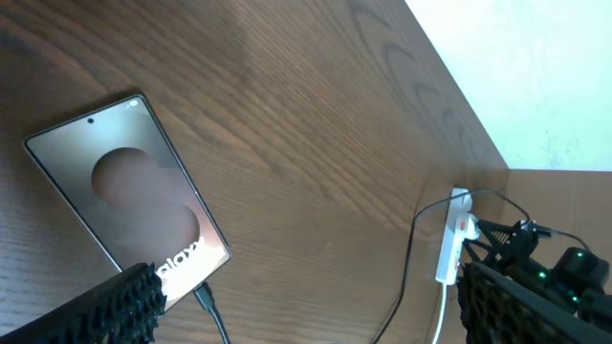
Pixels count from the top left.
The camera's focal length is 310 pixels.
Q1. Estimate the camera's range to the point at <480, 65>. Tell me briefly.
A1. Its depth is about 0.601m.

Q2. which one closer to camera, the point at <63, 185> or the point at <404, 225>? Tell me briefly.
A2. The point at <63, 185> sits closer.

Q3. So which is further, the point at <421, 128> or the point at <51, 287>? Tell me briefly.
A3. The point at <421, 128> lies farther out.

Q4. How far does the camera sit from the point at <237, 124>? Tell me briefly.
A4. That's 0.297m.

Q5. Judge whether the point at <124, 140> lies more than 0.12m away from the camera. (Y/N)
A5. Y

